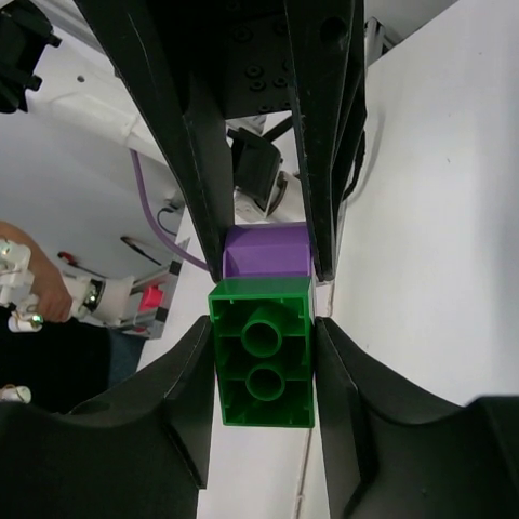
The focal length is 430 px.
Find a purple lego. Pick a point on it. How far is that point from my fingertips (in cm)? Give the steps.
Where the fingertips would meet: pixel (265, 326), depth ≈ 14.9 cm
Purple lego: pixel (262, 249), depth ≈ 15.2 cm
Ahead = object depth - fingertip depth = 15.2 - 14.9 = 0.3 cm
Right of the fingertips ≈ -0.1 cm
Down from the fingertips ≈ -2.7 cm
Straight-line distance = √(ahead² + right² + down²) = √(0.3² + (-0.1)² + (-2.7)²) = 2.7 cm
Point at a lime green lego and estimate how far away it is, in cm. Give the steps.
Location: (260, 314)
Edge pixels: (260, 278), (261, 425)
Apparent span = √((261 - 260)² + (425 - 278)²) = 147 px
True span ≈ 4.8 cm
Depth = focal length × true span / apparent span = 430 × 4.8 / 147 = 14.0 cm
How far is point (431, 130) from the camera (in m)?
0.462
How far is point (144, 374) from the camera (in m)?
0.093
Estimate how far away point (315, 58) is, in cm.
12.3
